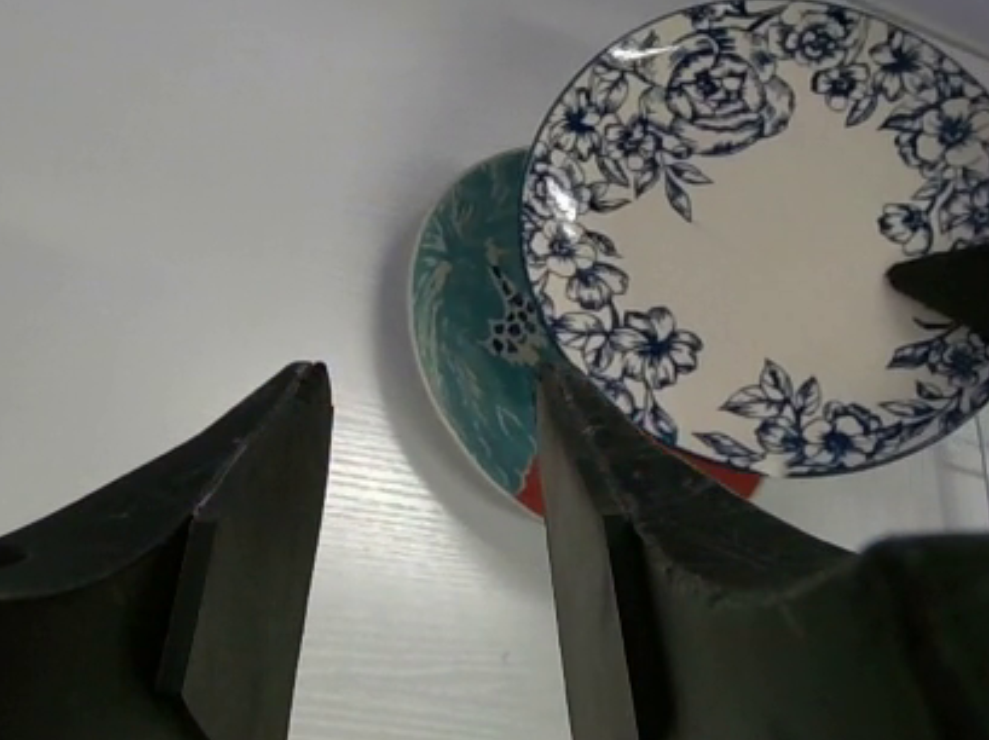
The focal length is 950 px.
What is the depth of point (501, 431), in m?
0.410
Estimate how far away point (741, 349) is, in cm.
37.3
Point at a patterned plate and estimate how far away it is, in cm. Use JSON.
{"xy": [774, 259], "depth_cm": 38.7}
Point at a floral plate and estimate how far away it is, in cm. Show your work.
Position in the image: (482, 315)
Opposite edges: (460, 179), (499, 486)
Size in pixels = sqrt((499 - 460)^2 + (486 - 179)^2) = 309 px
True size: about 14.0 cm
Distance from the camera = focal length * true size / size in pixels = 950 * 14.0 / 309 = 43.0 cm
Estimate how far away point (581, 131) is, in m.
0.393
